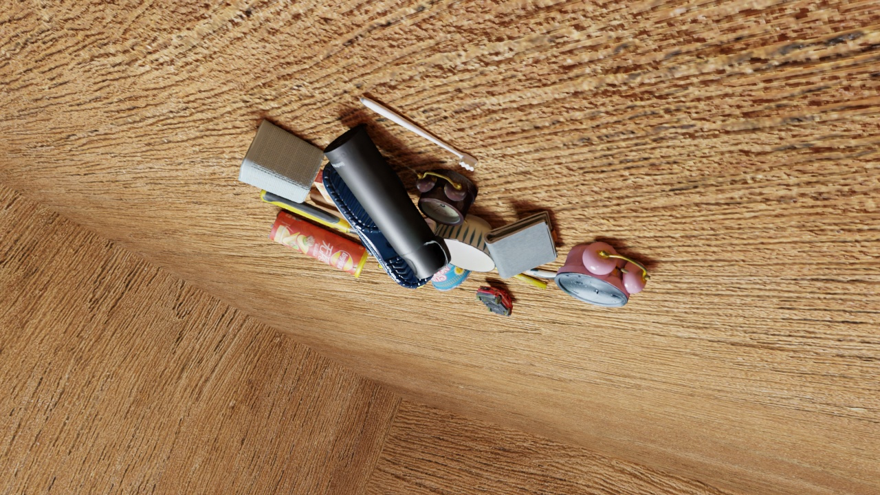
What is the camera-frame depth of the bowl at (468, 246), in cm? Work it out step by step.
Edge pixels: (435, 230), (491, 230)
Real span across the view ≈ 9.3 cm
Span in pixels = 491 - 435 = 56 px
Focal length ≈ 630 px
Distance = focal length × real span / span in pixels = 630 × 9.3 / 56 = 104.6 cm
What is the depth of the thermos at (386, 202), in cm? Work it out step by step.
Edge pixels: (340, 135), (435, 273)
Real span across the view ≈ 24.7 cm
Span in pixels = √((435 - 340)² + (273 - 135)²) = 168 px
Distance = focal length × real span / span in pixels = 630 × 24.7 / 168 = 92.6 cm
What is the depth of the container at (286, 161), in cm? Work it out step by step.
Edge pixels: (248, 148), (314, 179)
Real span across the view ≈ 12.0 cm
Span in pixels = √((314 - 248)² + (179 - 148)²) = 73 px
Distance = focal length × real span / span in pixels = 630 × 12.0 / 73 = 103.6 cm
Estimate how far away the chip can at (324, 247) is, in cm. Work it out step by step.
Edge pixels: (273, 223), (365, 262)
Real span across the view ≈ 21.9 cm
Span in pixels = √((365 - 273)² + (262 - 223)²) = 100 px
Distance = focal length × real span / span in pixels = 630 × 21.9 / 100 = 138.0 cm
